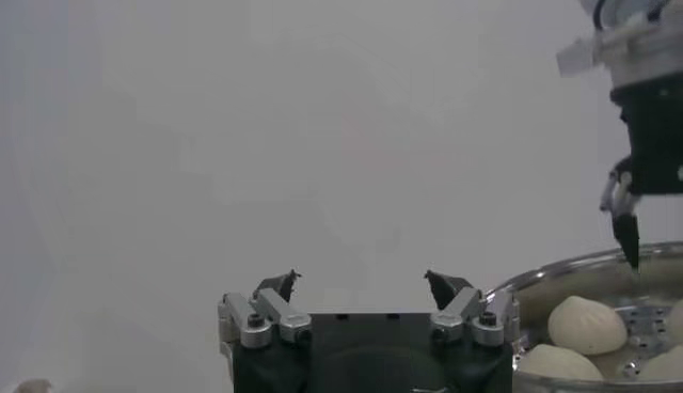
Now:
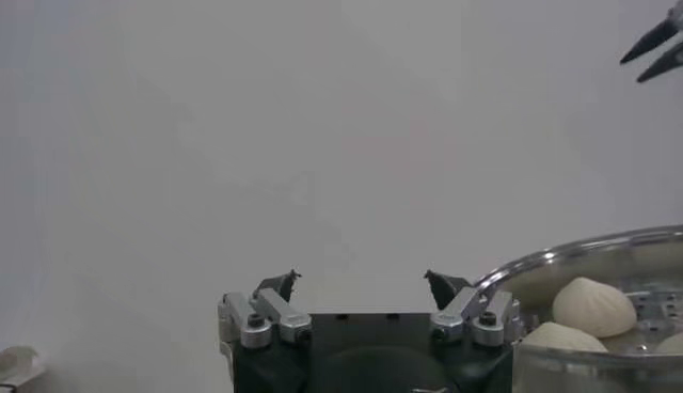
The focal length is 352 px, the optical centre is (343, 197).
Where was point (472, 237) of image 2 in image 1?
[468, 254]
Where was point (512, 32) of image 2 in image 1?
[499, 56]
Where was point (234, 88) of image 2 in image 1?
[233, 119]
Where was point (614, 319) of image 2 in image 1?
[605, 336]
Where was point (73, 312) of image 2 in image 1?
[82, 343]
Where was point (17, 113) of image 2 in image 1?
[25, 151]
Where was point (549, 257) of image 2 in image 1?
[541, 276]
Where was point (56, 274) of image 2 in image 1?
[64, 307]
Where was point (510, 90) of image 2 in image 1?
[499, 111]
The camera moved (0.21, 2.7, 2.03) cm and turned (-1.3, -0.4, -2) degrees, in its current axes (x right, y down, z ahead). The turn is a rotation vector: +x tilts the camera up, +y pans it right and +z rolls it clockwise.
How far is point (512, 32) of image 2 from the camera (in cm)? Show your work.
Same point in image 1: (499, 56)
Lens distortion: small
Corrected for the turn = (499, 56) rotated by (1.3, 0.4, 2) degrees = (508, 52)
Disparity in y = 52 - 32 = 20 px
Pixels from centre = 52 - 197 = -145 px
Depth = (focal length * move down - pixels from centre * move ahead) / disparity = (352 * 2.7 - (-145) * 2.03) / 20 = (950.4 - (-294.35)) / 20 = 1244.75 / 20 = 62.2 cm
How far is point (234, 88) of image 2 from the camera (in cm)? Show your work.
Same point in image 1: (233, 119)
Lens distortion: small
Corrected for the turn = (233, 119) rotated by (1.3, 0.4, 2) degrees = (238, 107)
Disparity in y = 107 - 88 = 19 px
Pixels from centre = 107 - 197 = -90 px
Depth = (focal length * move down - pixels from centre * move ahead) / disparity = (352 * 2.7 - (-90) * 2.03) / 19 = (950.4 - (-182.7)) / 19 = 1133.1 / 19 = 59.6 cm
